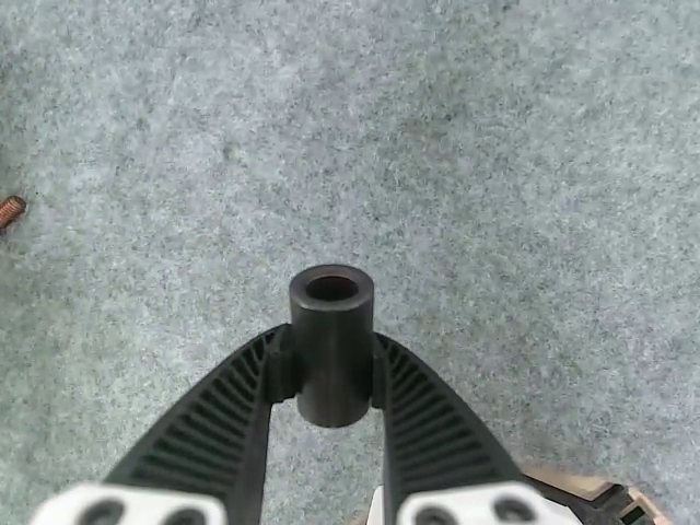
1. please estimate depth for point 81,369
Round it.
about 26 cm
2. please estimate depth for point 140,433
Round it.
about 25 cm
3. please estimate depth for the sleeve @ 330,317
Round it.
about 11 cm
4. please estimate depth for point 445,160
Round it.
about 23 cm
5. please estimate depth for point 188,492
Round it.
about 8 cm
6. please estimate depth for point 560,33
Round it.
about 22 cm
